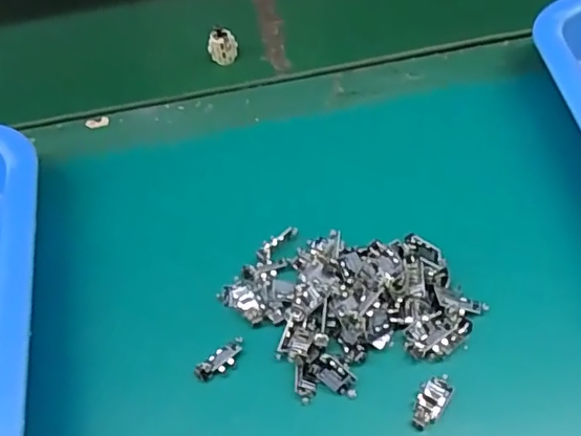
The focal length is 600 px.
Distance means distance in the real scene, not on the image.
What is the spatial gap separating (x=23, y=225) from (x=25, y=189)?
2.9cm

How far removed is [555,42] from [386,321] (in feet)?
0.684

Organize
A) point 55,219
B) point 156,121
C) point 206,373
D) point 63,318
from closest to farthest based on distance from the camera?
1. point 206,373
2. point 63,318
3. point 55,219
4. point 156,121

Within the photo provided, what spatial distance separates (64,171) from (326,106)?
0.179 metres

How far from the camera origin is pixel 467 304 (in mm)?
294

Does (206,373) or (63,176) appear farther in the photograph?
(63,176)

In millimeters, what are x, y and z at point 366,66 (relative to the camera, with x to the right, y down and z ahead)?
(54, -108, 431)

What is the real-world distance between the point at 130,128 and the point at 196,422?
0.197 m

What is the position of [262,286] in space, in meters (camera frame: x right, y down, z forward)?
(-0.014, 0.035, 0.305)

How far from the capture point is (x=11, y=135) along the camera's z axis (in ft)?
1.143

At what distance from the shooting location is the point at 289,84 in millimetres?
421

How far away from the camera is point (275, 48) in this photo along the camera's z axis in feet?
1.481

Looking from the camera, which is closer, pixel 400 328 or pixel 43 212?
pixel 400 328

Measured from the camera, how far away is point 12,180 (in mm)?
322

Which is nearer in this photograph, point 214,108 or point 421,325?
point 421,325

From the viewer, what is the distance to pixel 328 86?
417 millimetres

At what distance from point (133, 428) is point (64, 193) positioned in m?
0.158

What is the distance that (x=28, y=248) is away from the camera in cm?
29.8

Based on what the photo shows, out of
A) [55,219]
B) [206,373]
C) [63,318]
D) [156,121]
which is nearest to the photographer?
[206,373]

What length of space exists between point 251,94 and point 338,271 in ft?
0.550

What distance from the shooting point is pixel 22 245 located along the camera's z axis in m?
0.296

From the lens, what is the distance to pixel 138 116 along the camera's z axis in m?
0.415

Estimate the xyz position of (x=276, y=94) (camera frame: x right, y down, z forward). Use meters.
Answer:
(-0.010, -0.085, 0.414)
